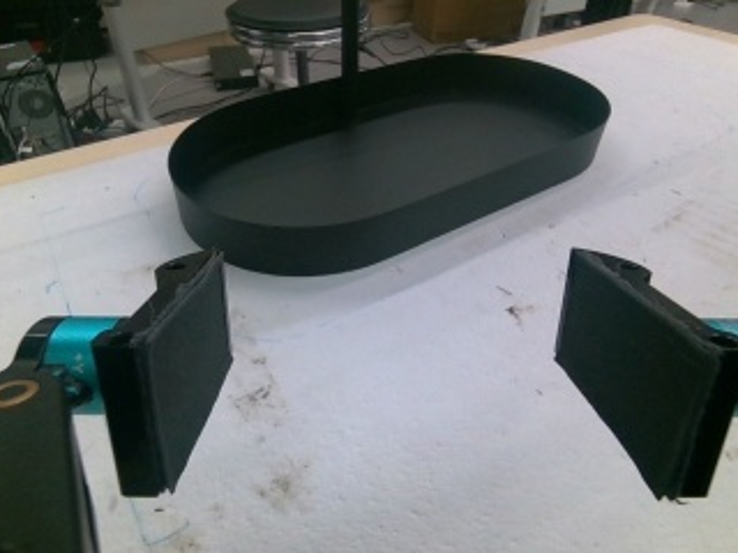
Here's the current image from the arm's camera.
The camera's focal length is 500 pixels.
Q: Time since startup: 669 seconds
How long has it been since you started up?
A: It has been 669 seconds since startup.
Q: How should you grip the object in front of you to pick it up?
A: Close your jaws on its thin raised rim and lift it slowly so that it stays level.
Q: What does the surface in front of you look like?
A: It is a white tabletop with some dark smudges and marks on it.
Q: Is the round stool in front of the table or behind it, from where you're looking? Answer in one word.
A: Behind
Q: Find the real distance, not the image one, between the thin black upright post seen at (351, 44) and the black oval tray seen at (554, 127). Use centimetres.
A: 16.0
